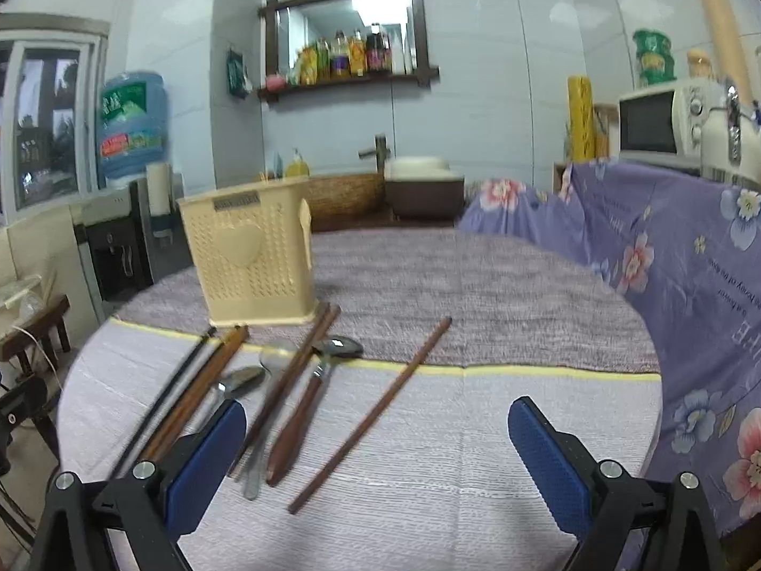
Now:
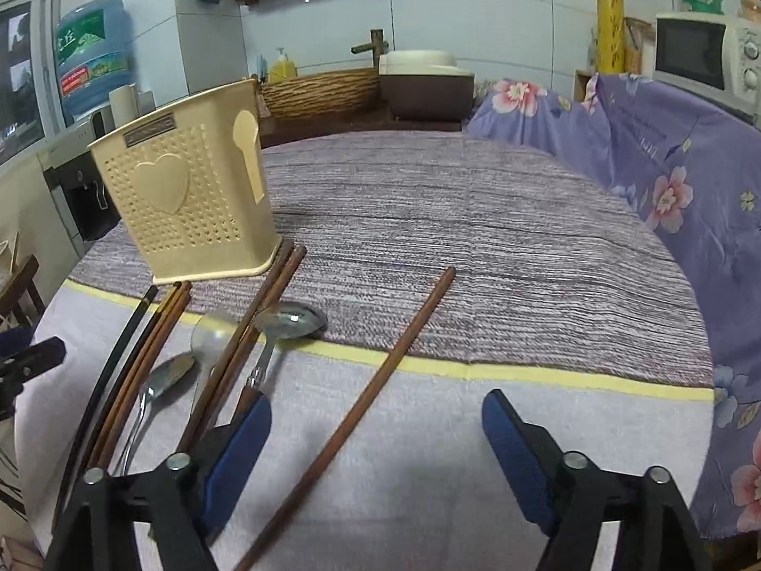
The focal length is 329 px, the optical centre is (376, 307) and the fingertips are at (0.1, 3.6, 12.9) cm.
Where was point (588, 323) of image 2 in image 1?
[548, 342]
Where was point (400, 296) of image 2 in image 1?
[413, 335]
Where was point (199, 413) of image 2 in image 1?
[272, 401]
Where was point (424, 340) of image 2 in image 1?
[432, 357]
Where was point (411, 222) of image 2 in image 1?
[417, 293]
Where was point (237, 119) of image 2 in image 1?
[302, 205]
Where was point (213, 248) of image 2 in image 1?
[271, 300]
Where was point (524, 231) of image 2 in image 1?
[502, 295]
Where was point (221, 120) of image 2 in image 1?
[294, 202]
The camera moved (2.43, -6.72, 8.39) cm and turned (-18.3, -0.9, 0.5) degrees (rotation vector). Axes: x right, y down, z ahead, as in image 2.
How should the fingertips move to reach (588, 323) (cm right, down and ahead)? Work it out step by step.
Match in image 1: (548, 342)
Lens distortion: significant, but it mostly cancels in the depth
Without the rotation = (548, 342) rotated by (18.3, 0.9, -0.5) degrees = (558, 234)
Shift in y = 234 - 323 = -89 px
Pixels from centre = 234 - 307 = -73 px
Depth = (focal length * move down - pixels from centre * move ahead) / shift = (329 * (-6.72) - (-73) * 8.39) / (-89) = (-2210.88 - (-612.47)) / (-89) = -1598.41 / (-89) = 18.0 cm
Right of the camera: about 13.6 cm
Down from the camera: about 1.1 cm
Offset = (right, down, depth) - fingertips = (13.6, 1.1, 18.0) - (0.1, 3.6, 12.9) = (13.5, -2.5, 5.1) cm
Is that point where the fingertips would close? no
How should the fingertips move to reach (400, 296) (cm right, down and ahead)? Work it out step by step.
Match in image 1: (413, 335)
Lens distortion: small
Without the rotation = (413, 335) rotated by (18.3, 0.9, -0.5) degrees = (419, 228)
Shift in y = 228 - 296 = -68 px
Pixels from centre = 228 - 307 = -79 px
Depth = (focal length * move down - pixels from centre * move ahead) / shift = (329 * (-6.72) - (-79) * 8.39) / (-68) = (-2210.88 - (-662.81)) / (-68) = -1548.07 / (-68) = 22.8 cm
Right of the camera = (x - centre x) * depth / focal length = (400 - 376) * 22.8 / 329 = 1.7 cm
Down from the camera = (y - centre y) * depth / focal length = (296 - 307) * 22.8 / 329 = -0.8 cm
Offset = (right, down, depth) - fingertips = (1.7, -0.8, 22.8) - (0.1, 3.6, 12.9) = (1.6, -4.4, 9.9) cm
Is that point where the fingertips would close? no
